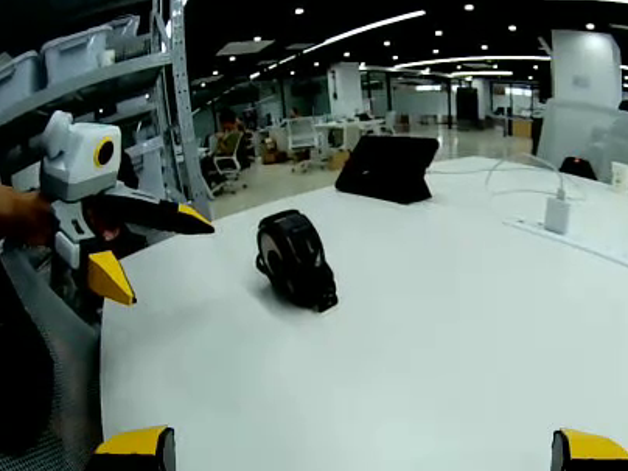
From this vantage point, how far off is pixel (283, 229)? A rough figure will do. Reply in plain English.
The distance from the camera to pixel (283, 229) is 322 millimeters.
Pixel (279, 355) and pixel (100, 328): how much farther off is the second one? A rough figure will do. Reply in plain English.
The additional distance from the camera to pixel (100, 328), beyond pixel (279, 355), is 94 millimeters.
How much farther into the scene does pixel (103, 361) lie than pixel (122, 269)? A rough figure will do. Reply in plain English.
Measured from the camera, pixel (103, 361) sits behind pixel (122, 269) by 85 millimeters.
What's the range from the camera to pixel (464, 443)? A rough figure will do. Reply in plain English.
The camera sees pixel (464, 443) at a depth of 153 millimeters.
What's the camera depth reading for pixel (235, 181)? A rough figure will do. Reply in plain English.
In camera coordinates, pixel (235, 181) has a depth of 4857 millimeters.
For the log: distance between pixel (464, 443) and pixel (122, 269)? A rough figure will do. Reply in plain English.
The Euclidean distance from pixel (464, 443) to pixel (122, 269) measures 250 millimeters.
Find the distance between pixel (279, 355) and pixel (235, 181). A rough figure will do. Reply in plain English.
Measured point to point, pixel (279, 355) and pixel (235, 181) are 4829 millimeters apart.
